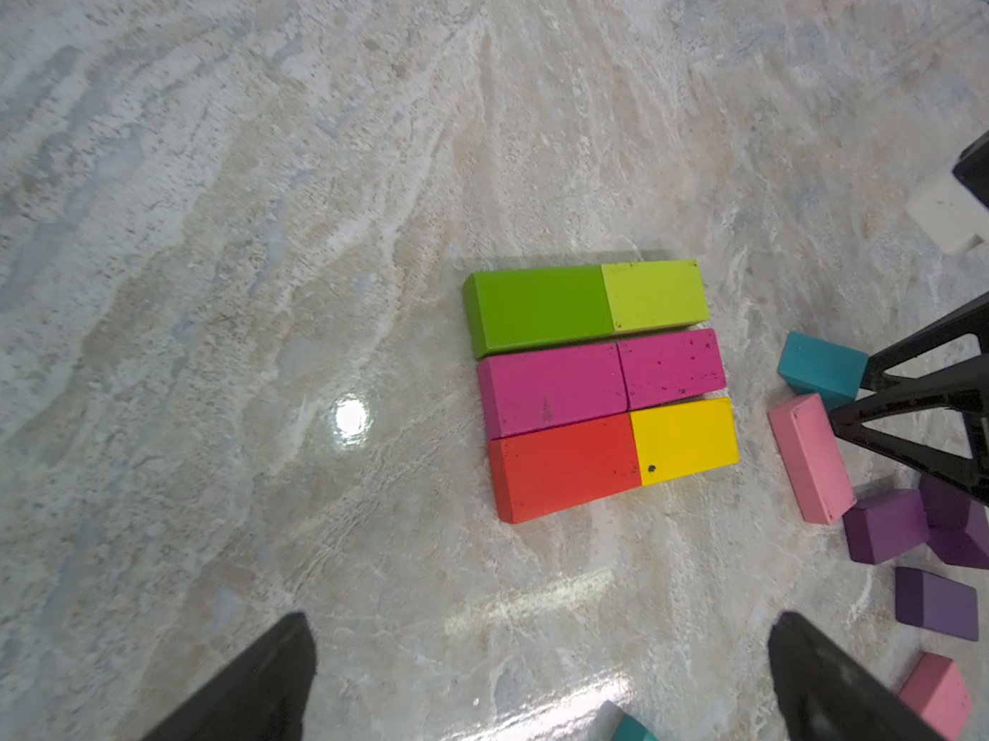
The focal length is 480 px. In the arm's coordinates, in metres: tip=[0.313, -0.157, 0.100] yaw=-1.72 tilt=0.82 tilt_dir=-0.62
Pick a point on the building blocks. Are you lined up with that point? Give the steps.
Building blocks: pixel (600, 386)
Spot straight below the gripper: (437, 567)
Error right in the image ≈ 0.061 m
Error up in the image ≈ 0.065 m
Image right, in the arm's axes = (cos(yaw), sin(yaw)) = (cos(-1.72), sin(-1.72)) = (-0.149, -0.989)
Image up, in the arm's axes = (-sin(yaw), cos(yaw)) = (0.989, -0.149)
Move = error right × image right + error up × image up = 0.061 × (-0.149, -0.989) + 0.065 × (0.989, -0.149) = (0.055, -0.070) m
New position = tip + move = (0.313, -0.157) + (0.055, -0.070) = (0.368, -0.227) m
Length of the move = √(0.055² + (-0.070)²) = 0.089 m
Lined up (within 0.02 m)? 0.089 ≥ 0.02, so no
